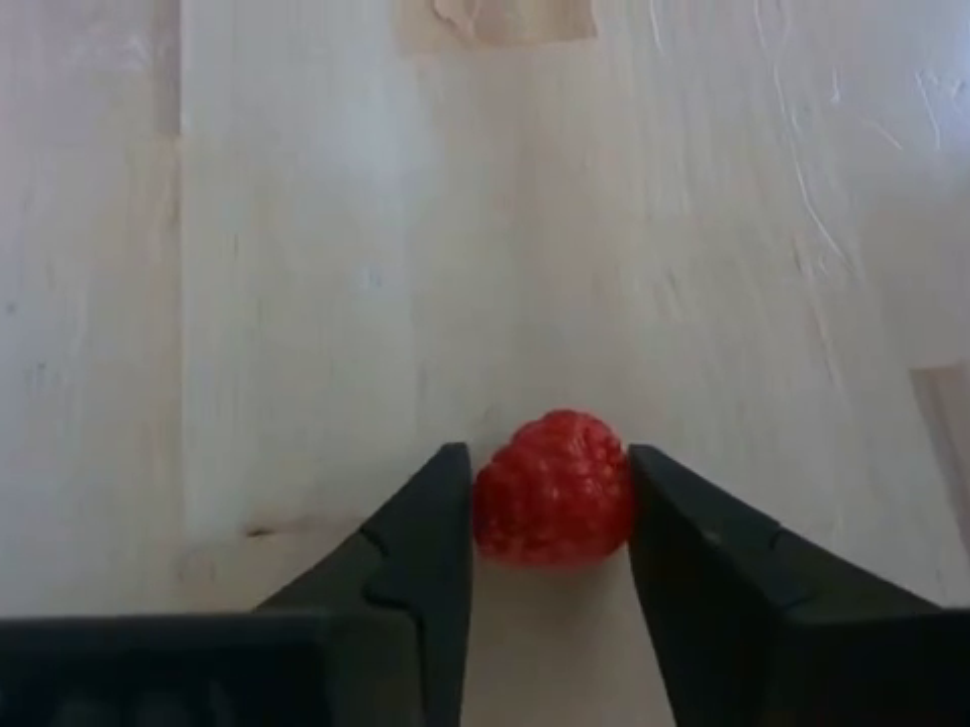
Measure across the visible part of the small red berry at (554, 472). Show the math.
Actual size ≈ 2.4 cm
Opposite edges: (554, 410), (554, 568)
Size in pixels = 568 - 410 = 158 px
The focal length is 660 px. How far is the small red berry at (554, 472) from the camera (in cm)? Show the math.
Depth = focal length · actual size / size in pixels = 660 · 2.4 / 158 = 10.0 cm
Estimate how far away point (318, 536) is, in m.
0.11
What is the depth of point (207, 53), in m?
0.13
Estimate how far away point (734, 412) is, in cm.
11.7
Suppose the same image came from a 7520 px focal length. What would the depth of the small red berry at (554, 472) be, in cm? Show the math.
Depth = focal length · actual size / size in pixels = 7520 · 2.4 / 158 = 114.2 cm
